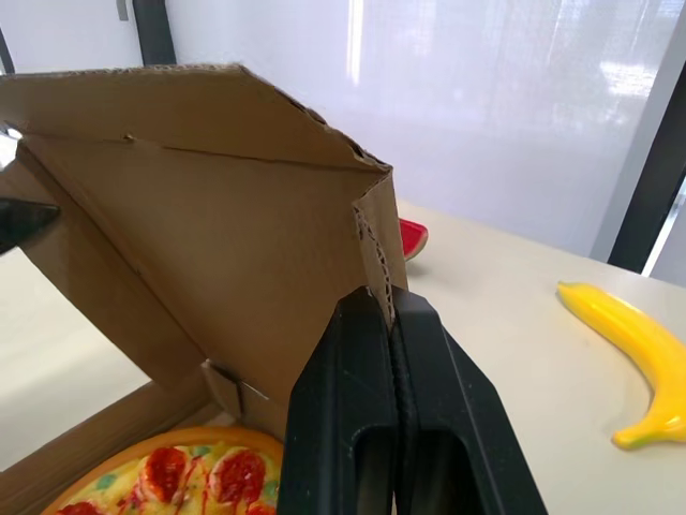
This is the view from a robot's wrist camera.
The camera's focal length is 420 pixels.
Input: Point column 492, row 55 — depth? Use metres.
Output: It's about 0.646 m away.
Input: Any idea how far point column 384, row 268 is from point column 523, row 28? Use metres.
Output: Around 0.679 m, point to point.
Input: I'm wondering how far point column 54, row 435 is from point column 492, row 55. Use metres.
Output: Best guess: 0.712 m.
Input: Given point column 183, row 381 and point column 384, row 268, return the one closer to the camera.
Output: Point column 384, row 268.
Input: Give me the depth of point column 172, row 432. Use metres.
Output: It's roughly 0.252 m from the lens.
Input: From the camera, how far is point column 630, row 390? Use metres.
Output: Point column 630, row 390 sits about 0.336 m away.
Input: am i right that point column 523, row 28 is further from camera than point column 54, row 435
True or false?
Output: True
